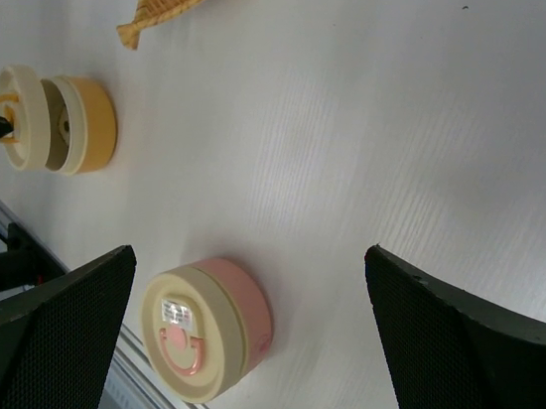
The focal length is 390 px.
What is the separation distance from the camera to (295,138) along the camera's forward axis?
31.1 centimetres

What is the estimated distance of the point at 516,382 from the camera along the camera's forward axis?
6.6 centimetres

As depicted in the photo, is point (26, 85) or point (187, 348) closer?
point (187, 348)

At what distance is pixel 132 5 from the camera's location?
402 millimetres

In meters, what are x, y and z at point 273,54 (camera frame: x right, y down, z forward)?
(0.000, -0.121, 0.311)

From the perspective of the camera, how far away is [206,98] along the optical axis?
36.0 centimetres

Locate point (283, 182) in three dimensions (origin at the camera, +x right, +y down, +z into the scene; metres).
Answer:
(0.008, -0.019, 0.325)

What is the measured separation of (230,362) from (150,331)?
10.2cm

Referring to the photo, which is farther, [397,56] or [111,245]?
[111,245]

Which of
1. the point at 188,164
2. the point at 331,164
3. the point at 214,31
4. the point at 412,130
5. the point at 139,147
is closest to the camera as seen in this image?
the point at 412,130

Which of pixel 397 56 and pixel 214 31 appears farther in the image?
pixel 214 31

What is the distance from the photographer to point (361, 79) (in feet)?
0.894

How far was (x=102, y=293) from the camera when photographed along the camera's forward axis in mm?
115

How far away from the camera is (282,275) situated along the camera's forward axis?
0.341 meters

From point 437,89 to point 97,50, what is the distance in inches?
15.38

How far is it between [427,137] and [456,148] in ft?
0.061

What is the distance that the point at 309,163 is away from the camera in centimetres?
30.8

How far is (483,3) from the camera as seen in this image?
8.80 inches

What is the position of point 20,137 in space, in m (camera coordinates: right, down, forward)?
(-0.277, -0.073, 0.411)

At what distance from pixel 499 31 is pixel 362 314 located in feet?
0.680

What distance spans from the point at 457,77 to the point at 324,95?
9.1cm

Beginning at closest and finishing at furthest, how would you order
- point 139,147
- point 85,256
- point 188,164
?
point 188,164 < point 139,147 < point 85,256

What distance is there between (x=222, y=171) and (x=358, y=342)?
18.8 centimetres
